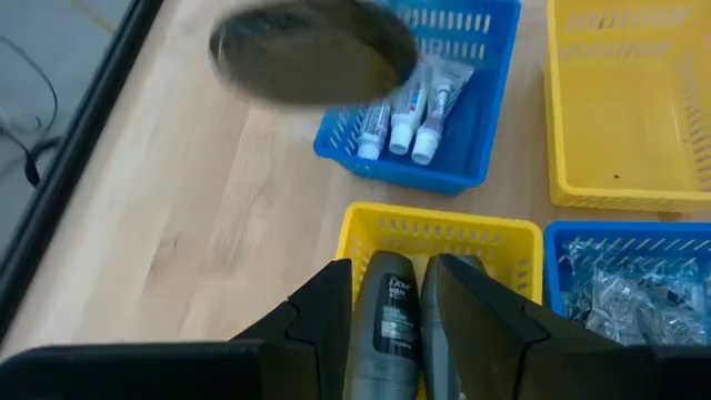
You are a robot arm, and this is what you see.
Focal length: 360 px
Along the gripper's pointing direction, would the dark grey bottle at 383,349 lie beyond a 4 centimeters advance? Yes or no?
yes

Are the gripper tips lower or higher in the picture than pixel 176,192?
lower

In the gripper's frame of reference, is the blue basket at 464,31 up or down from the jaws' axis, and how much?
8.7 centimeters up

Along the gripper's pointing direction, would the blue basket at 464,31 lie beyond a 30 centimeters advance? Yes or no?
no

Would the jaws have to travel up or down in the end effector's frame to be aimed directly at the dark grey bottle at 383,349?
down

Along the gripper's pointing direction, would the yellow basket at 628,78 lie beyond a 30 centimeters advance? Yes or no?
no

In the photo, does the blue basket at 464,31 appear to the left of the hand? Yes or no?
no

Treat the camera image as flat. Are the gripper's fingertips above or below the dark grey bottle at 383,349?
above

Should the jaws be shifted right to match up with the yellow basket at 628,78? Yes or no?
yes

